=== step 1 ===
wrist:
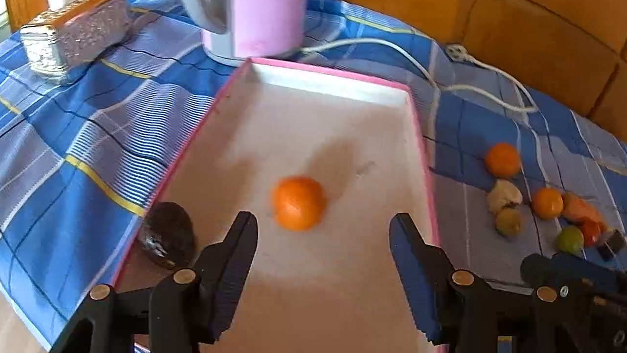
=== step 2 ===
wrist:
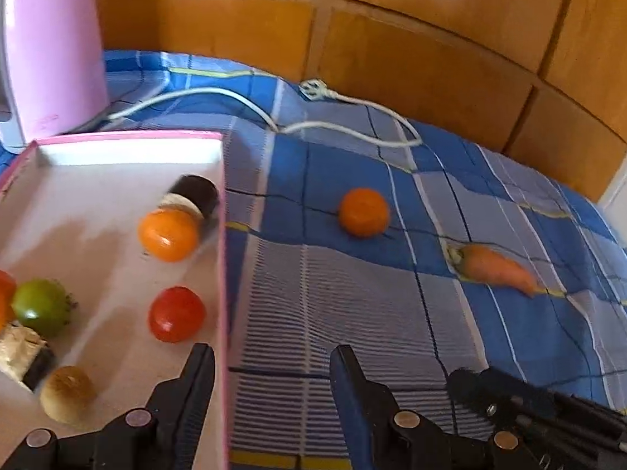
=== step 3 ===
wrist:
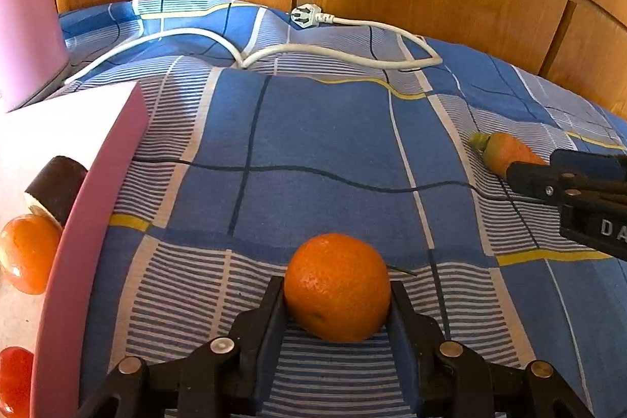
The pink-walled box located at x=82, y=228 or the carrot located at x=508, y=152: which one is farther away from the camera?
carrot
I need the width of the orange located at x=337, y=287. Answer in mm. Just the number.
37
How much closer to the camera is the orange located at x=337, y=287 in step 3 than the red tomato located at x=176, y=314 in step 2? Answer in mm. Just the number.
70
